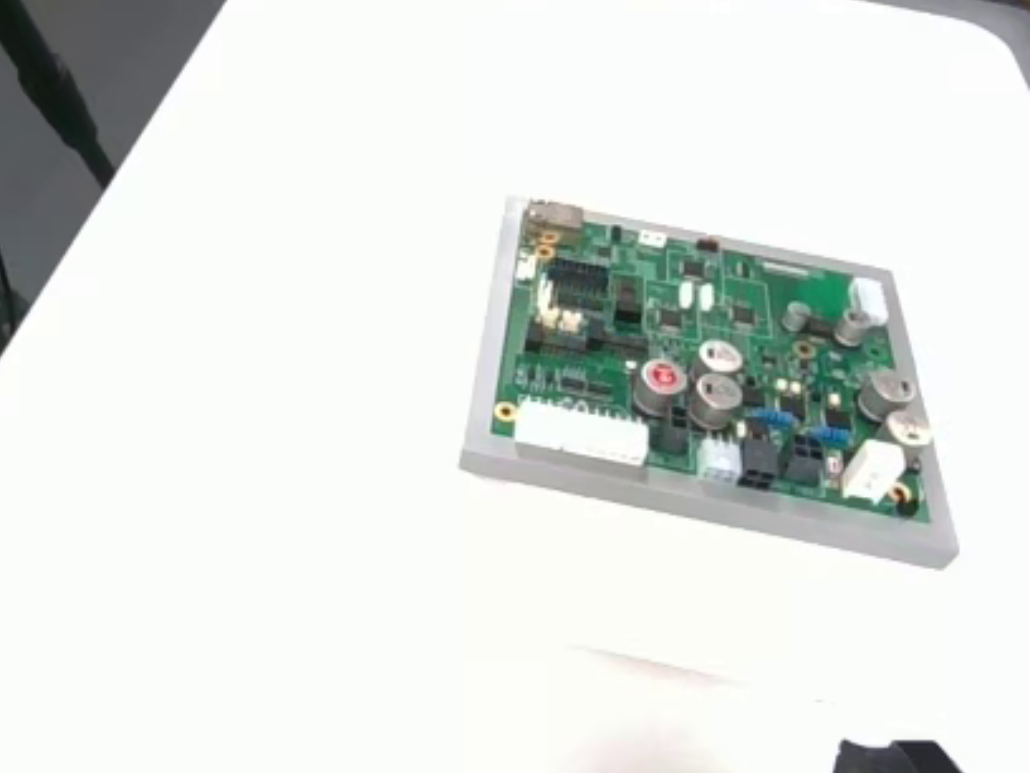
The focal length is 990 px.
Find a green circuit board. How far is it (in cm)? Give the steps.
Location: (581, 317)
Edges: (509, 315), (914, 402)
Apparent span = sqrt((914 - 509)^2 + (402 - 315)^2) = 414 px
Physical span: about 17.2 cm
Distance = focal length * physical span / apparent span = 990 * 17.2 / 414 = 41.1 cm
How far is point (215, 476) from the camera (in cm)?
54.3
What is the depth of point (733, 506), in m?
0.384
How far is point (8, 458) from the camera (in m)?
0.537
